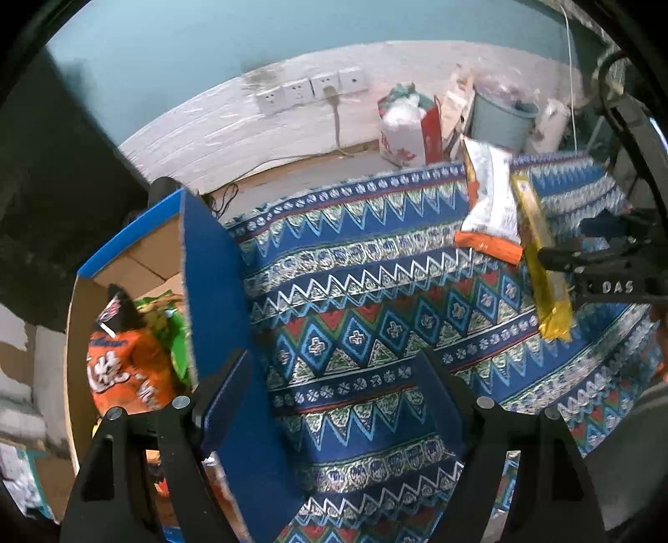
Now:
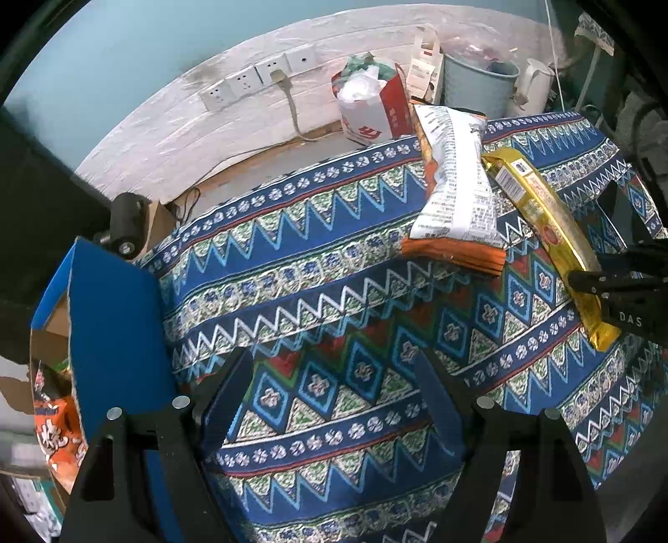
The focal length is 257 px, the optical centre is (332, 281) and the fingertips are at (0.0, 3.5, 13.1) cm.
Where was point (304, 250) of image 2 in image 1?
[383, 232]
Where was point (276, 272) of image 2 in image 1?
[362, 245]
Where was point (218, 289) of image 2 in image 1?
[312, 252]
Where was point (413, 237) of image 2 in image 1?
[463, 230]
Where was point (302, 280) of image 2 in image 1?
[381, 252]
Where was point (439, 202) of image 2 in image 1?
[482, 207]
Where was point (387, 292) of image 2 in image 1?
[442, 268]
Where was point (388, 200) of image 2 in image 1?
[442, 206]
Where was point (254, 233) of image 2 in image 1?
[343, 215]
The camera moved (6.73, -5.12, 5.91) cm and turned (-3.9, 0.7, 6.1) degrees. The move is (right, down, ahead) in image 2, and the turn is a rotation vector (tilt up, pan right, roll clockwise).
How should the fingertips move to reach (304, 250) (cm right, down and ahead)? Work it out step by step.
Match in image 1: (383, 232)
Lens distortion: small
Corrected for the turn = (383, 232) rotated by (3.9, -0.7, -6.1) degrees = (374, 209)
Parallax in x = 374 - 304 = 70 px
Pixels from centre = 374 - 332 = 42 px
Depth = (focal length · move right - pixels from centre · move ahead) / parallax = (257 · 6.73 - 42 · 5.91) / 70 = (1729.61 - 248.22) / 70 = 1481.39 / 70 = 21.2 cm
Right of the camera = (x - centre x) · depth / focal length = (304 - 332) · 21.2 / 257 = -2.3 cm
Down from the camera = (y - centre y) · depth / focal length = (250 - 281) · 21.2 / 257 = -2.6 cm
From the fingertips = (right, down, depth) - fingertips = (-2.3, -2.6, 21.2) - (0.0, 3.5, 13.1) = (-2.3, -6.1, 8.1) cm
Between the fingers? no
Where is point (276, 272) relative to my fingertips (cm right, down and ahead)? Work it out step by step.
Match in image 1: (362, 245)
Lens distortion: small
Corrected for the turn = (362, 245) rotated by (3.9, -0.7, -6.1) degrees = (354, 224)
Parallax in x = 354 - 276 = 78 px
Pixels from centre = 354 - 332 = 22 px
Depth = (focal length · move right - pixels from centre · move ahead) / parallax = (257 · 6.73 - 22 · 5.91) / 78 = (1729.61 - 130.02) / 78 = 1599.59 / 78 = 20.5 cm
Right of the camera = (x - centre x) · depth / focal length = (276 - 332) · 20.5 / 257 = -4.5 cm
Down from the camera = (y - centre y) · depth / focal length = (272 - 281) · 20.5 / 257 = -0.7 cm
From the fingertips = (right, down, depth) - fingertips = (-4.5, -0.7, 20.5) - (0.0, 3.5, 13.1) = (-4.5, -4.2, 7.4) cm
Between the fingers? no
